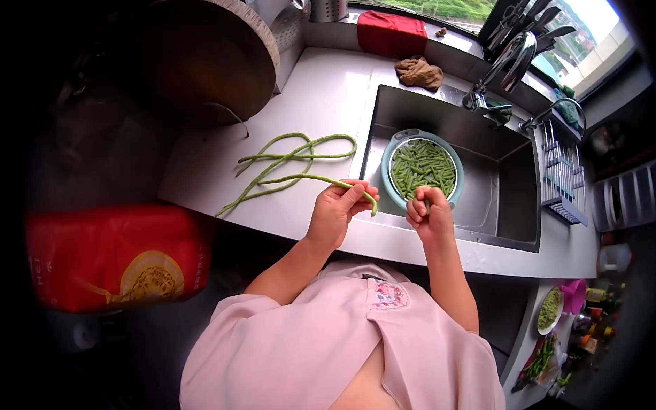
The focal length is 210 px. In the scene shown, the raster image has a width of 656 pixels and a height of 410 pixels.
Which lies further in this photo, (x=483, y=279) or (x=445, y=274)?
(x=483, y=279)

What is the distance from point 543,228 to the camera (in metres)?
0.388

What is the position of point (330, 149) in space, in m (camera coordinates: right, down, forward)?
(0.004, -0.125, 0.470)

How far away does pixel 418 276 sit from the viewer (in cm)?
46.1

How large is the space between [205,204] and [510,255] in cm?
80.1

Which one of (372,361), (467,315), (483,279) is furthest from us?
(483,279)

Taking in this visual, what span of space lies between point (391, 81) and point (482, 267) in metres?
0.550

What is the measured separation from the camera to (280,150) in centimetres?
47.5

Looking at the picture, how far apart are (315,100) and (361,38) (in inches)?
9.55

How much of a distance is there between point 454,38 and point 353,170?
69.8 cm

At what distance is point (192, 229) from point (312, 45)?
0.644 m

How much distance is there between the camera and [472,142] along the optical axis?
2.283 feet

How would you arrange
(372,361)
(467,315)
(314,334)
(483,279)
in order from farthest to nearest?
1. (483,279)
2. (467,315)
3. (314,334)
4. (372,361)

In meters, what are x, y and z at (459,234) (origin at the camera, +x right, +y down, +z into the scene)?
(0.294, 0.067, 0.415)

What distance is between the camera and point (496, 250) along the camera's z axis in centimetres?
40.1

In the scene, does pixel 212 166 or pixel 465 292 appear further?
pixel 212 166

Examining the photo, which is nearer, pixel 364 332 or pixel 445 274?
pixel 364 332

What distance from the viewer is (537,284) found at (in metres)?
0.417

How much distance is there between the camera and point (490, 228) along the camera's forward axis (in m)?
0.592

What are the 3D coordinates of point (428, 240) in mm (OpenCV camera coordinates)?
(169, 60, 329)

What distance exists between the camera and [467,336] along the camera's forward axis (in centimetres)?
18.9

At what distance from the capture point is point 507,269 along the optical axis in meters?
0.392

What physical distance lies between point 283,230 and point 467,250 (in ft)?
1.397
